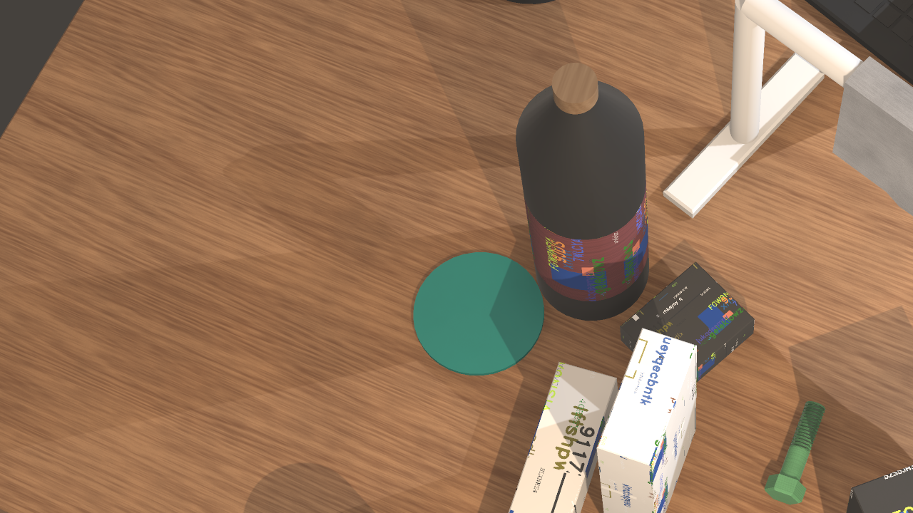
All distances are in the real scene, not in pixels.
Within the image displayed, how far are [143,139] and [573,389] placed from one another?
42.3cm

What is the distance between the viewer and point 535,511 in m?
1.71

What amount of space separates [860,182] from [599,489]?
1.054 feet

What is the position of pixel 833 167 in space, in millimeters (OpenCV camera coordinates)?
(294, -70, 1844)

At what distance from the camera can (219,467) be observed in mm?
1791

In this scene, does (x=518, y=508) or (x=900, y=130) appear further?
(x=518, y=508)

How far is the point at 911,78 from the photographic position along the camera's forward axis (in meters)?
1.86

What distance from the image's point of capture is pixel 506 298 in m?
1.82

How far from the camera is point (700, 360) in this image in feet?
5.77

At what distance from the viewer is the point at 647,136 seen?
6.133 feet

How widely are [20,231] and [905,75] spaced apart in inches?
28.09

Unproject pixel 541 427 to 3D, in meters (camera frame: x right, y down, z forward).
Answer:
(0.063, 0.126, 1.738)

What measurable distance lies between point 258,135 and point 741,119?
1.276 ft

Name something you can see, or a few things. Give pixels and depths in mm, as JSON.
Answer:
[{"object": "box", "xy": [694, 318], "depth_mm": 1772}, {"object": "coaster", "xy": [478, 313], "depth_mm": 1818}]

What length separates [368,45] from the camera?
6.313 feet

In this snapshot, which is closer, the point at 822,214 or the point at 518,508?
the point at 518,508

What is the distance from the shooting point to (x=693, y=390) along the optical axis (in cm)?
167.4

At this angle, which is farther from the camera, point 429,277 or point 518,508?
point 429,277
